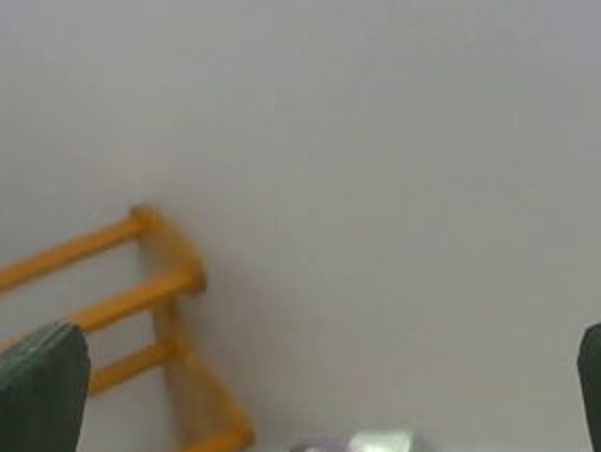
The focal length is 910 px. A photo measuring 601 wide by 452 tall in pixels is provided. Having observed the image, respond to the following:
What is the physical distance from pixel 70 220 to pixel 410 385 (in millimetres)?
337

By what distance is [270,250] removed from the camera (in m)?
0.765

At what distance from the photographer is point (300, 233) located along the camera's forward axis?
0.752 meters

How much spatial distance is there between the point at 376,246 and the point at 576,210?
163mm

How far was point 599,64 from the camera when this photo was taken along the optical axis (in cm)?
64.1

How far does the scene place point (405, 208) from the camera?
0.726 m

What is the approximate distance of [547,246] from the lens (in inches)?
28.88

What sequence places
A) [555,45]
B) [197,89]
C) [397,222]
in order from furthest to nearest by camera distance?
1. [397,222]
2. [197,89]
3. [555,45]

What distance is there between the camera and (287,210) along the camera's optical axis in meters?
0.740

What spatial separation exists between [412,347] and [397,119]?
0.751 ft

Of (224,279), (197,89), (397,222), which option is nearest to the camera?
(197,89)

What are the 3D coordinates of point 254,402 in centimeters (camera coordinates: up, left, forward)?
(-16.9, 4.4, 87.3)

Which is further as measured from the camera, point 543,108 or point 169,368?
point 169,368

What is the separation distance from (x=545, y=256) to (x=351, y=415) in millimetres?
252

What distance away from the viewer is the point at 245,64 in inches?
26.43

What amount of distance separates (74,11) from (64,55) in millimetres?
37

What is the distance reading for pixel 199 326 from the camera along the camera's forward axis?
2.698ft

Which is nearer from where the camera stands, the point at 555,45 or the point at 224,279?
the point at 555,45

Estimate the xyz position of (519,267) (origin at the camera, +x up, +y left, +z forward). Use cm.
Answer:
(-3.4, -18.2, 74.8)

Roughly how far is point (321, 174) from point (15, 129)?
0.792 feet

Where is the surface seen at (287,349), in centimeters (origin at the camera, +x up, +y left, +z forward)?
(-11.2, 1.1, 82.8)

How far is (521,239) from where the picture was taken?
2.403 ft
